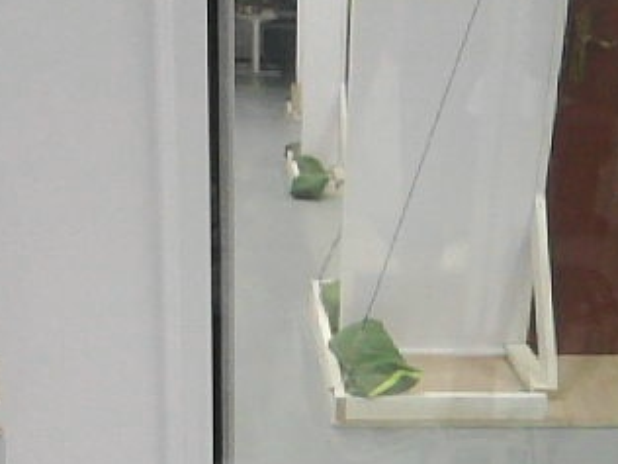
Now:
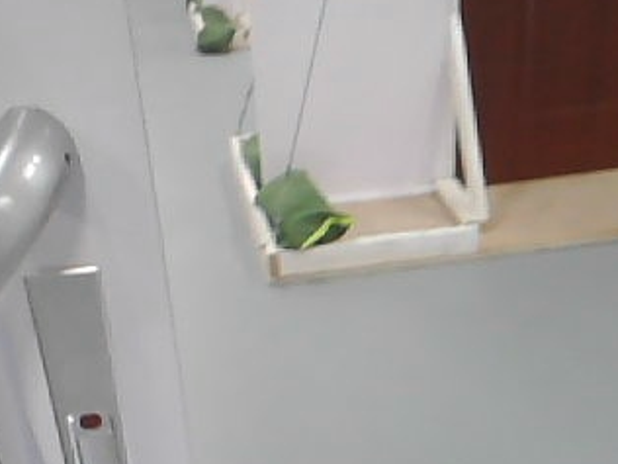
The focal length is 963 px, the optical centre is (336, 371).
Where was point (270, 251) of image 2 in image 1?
[338, 395]
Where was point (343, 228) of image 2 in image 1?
[412, 381]
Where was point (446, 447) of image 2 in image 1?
out of view
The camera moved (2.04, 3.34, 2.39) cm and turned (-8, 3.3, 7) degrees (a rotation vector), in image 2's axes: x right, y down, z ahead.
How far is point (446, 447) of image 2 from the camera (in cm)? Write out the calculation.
Same point in image 1: out of view, so can't triangulate
Estimated depth ≈ 206.4 cm
